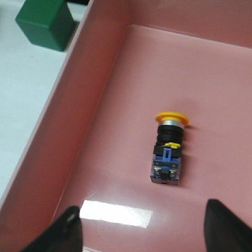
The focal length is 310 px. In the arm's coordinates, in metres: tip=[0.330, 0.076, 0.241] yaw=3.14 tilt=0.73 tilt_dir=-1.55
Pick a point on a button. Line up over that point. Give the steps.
Button: at (168, 150)
Where the gripper would land: (153, 248)
Error right in the image ~ 0.019 m
Error up in the image ~ 0.093 m
Image right, in the arm's axes = (cos(yaw), sin(yaw)) = (cos(3.14), sin(3.14)) = (-1.000, 0.002)
Image up, in the arm's axes = (-sin(yaw), cos(yaw)) = (-0.002, -1.000)
Move = error right * image right + error up * image up = 0.019 * (-1.000, 0.002) + 0.093 * (-0.002, -1.000) = (-0.019, -0.093) m
New position = tip + move = (0.330, 0.076) + (-0.019, -0.093) = (0.311, -0.017) m
Distance to move = sqrt((-0.019)**2 + (-0.093)**2) = 0.095 m
Lined up before the move (within 0.02 m)? 0.095 >= 0.02, so no
